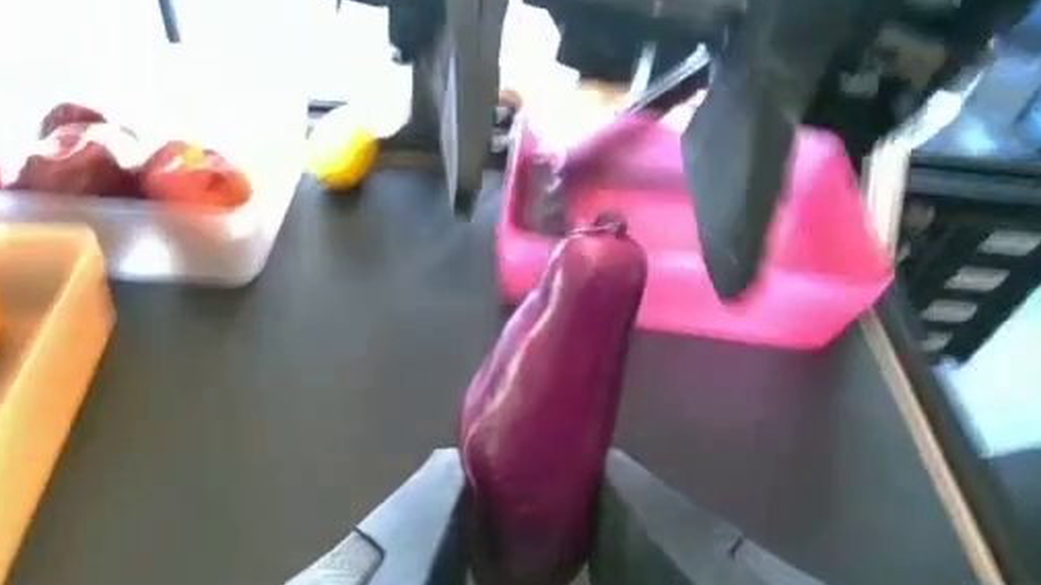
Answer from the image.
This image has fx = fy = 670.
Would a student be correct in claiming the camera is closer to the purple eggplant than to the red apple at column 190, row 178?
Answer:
Yes.
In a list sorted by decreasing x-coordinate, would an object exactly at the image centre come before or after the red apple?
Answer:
Before.
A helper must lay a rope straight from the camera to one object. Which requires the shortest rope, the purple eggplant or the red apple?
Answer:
The purple eggplant.
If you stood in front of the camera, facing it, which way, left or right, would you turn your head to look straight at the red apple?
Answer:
Right.
